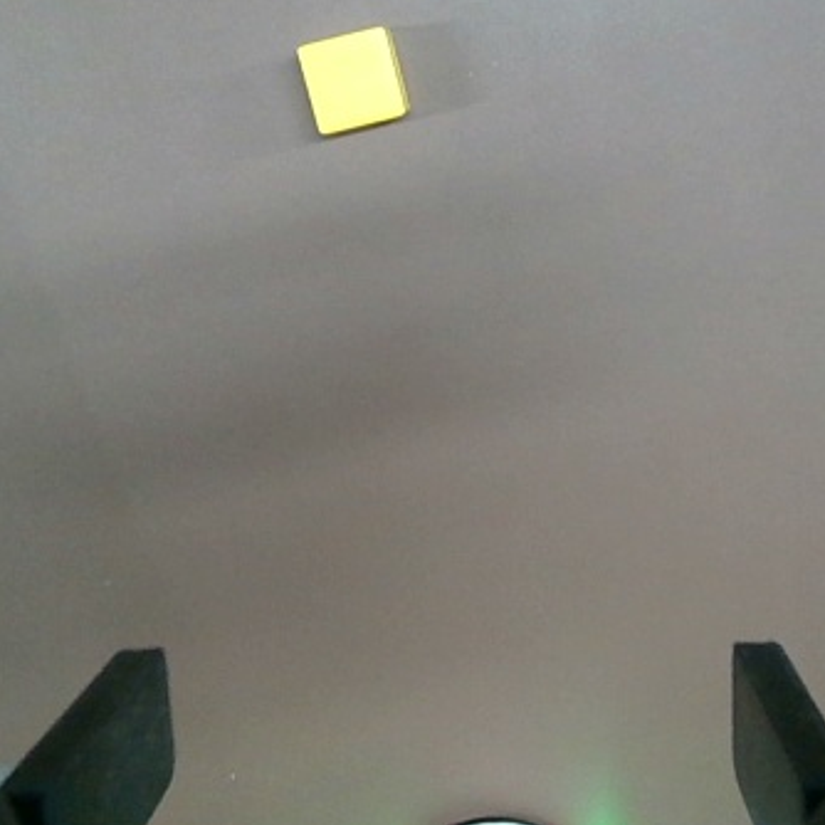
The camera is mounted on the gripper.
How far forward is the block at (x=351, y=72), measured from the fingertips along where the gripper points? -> Measured along the approach axis, the fingertips are short of the block at (x=351, y=72) by 40 cm.
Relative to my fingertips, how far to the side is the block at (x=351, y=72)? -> Centering the tool tip on the block at (x=351, y=72) calls for a sideways translation of 8 cm left.
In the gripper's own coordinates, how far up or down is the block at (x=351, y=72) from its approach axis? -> For the arm to point straight at the block at (x=351, y=72), its up/down shift in the gripper frame is 15 cm up.
